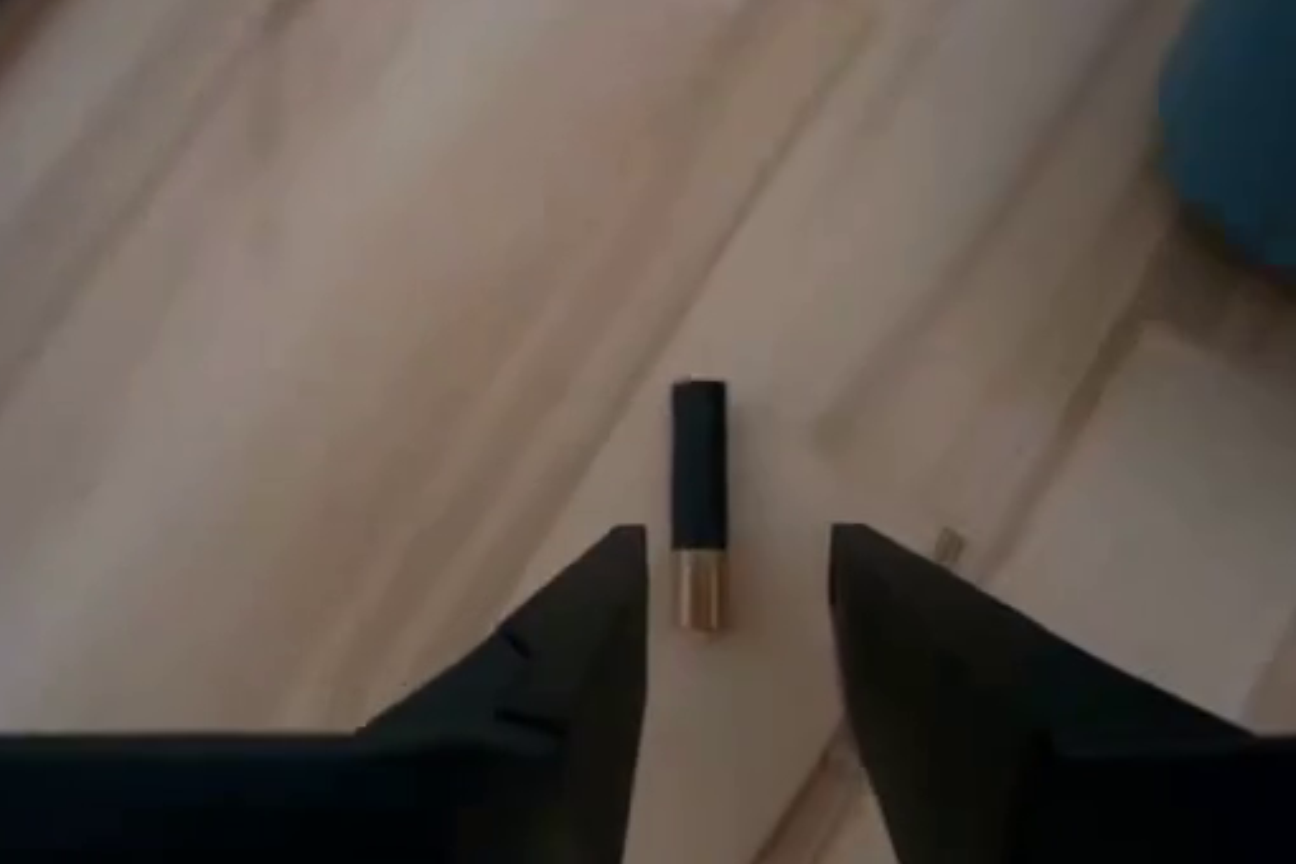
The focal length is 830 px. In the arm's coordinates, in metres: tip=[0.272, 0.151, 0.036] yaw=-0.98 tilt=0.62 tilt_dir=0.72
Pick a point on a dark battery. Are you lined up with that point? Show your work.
Dark battery: at (702, 473)
Spot straight below the gripper: (734, 581)
Error right in the picture: about -0.004 m
Error up in the picture: about 0.019 m
Picture right, in the arm's axes = (cos(yaw), sin(yaw)) = (cos(-0.98), sin(-0.98)) = (0.557, -0.830)
Picture up, in the arm's axes = (-sin(yaw), cos(yaw)) = (0.830, 0.557)
Move = error right * picture right + error up * picture up = -0.004 * (0.557, -0.830) + 0.019 * (0.830, 0.557) = (0.014, 0.014) m
Target = tip + move = (0.272, 0.151) + (0.014, 0.014) = (0.286, 0.165) m
Distance to move = sqrt(0.014^2 + 0.014^2) = 0.01980 m
Lined up (within 0.02 m)? 0.01980 < 0.02, so yes
